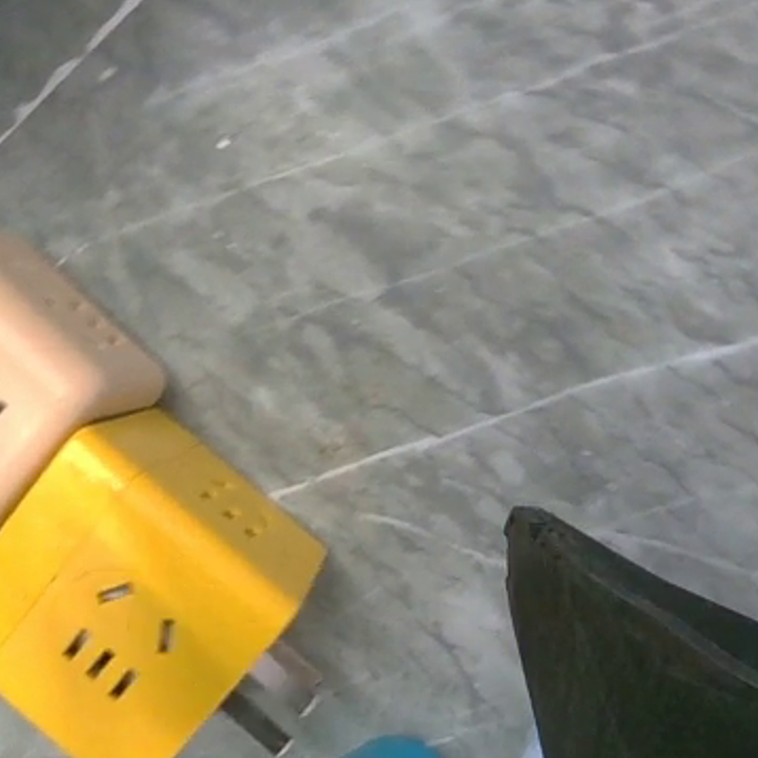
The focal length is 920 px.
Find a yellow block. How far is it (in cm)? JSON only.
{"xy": [145, 568], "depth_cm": 18.7}
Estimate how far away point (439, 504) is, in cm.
23.4
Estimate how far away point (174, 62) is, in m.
0.237
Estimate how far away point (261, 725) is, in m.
0.214
